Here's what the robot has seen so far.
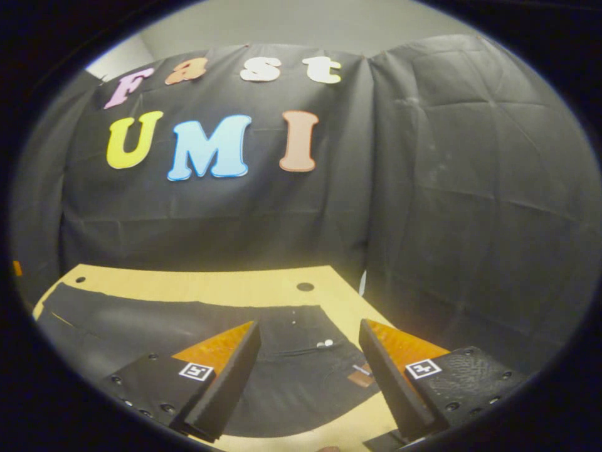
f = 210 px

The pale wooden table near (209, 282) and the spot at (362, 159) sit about 0.798 m from each other.
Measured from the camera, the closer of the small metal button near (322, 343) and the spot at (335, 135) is the small metal button near (322, 343).
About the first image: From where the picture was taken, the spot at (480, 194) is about 0.394 m away.
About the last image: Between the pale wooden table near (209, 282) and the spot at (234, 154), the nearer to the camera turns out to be the pale wooden table near (209, 282).
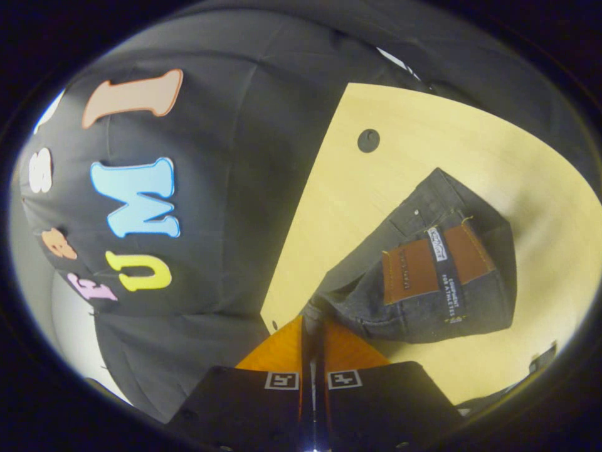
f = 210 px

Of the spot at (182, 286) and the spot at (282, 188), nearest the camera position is the spot at (282, 188).
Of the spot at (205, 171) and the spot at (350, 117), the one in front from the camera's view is the spot at (350, 117).
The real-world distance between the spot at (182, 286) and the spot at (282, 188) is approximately 0.744 m.
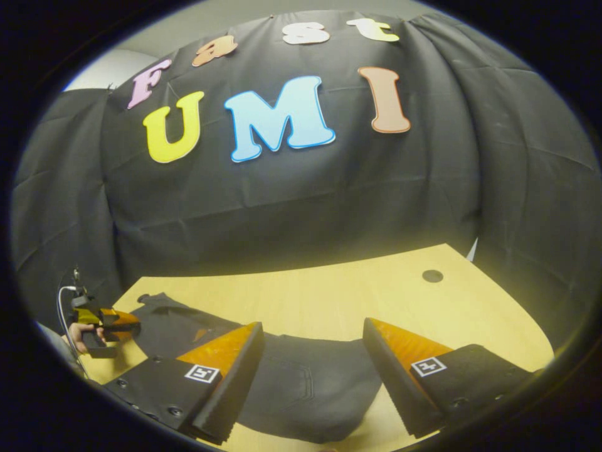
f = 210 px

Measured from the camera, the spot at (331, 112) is 0.532 m away.
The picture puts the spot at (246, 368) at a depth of 0.083 m.
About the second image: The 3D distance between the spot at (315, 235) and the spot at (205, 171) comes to 0.372 m.
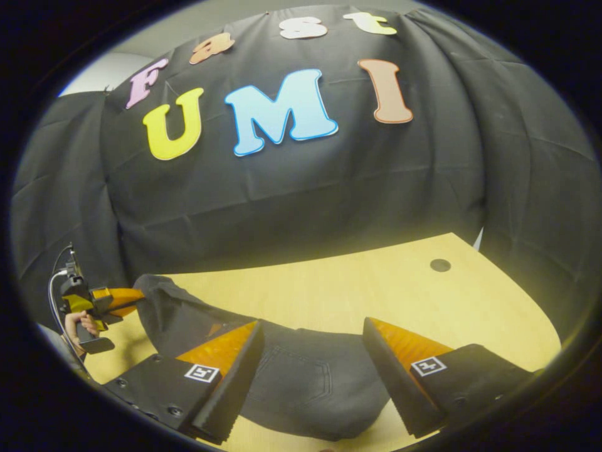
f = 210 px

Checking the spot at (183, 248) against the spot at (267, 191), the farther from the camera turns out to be the spot at (183, 248).
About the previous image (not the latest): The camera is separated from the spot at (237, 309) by 0.396 m.
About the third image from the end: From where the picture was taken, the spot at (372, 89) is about 0.327 m away.
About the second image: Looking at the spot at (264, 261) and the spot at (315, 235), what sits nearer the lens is the spot at (315, 235).
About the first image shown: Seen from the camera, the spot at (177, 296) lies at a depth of 0.447 m.
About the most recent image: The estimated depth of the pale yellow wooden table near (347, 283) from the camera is 0.408 m.
